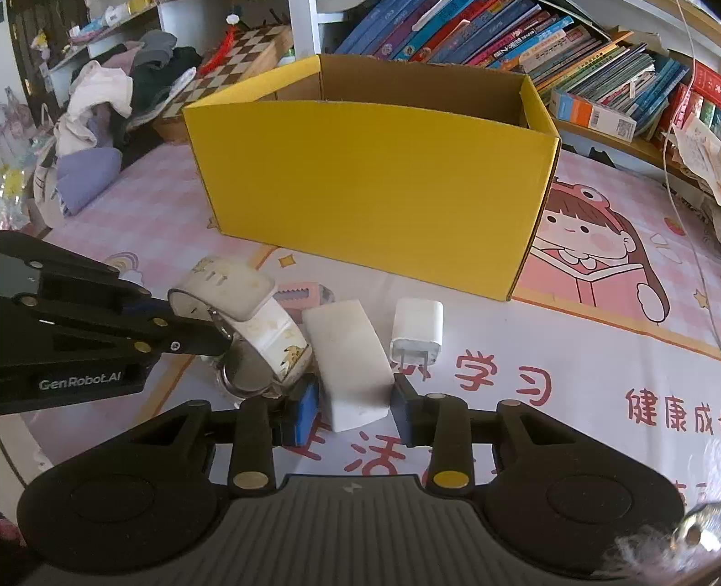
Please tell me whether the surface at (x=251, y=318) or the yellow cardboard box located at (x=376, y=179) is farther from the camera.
the yellow cardboard box located at (x=376, y=179)

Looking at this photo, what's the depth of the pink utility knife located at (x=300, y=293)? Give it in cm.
20.7 cm

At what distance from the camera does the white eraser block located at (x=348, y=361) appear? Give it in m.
0.127 m

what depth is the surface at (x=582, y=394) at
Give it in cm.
16.6 cm

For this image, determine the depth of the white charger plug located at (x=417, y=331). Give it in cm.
17.4 cm

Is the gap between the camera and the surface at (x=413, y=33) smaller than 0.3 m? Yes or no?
no

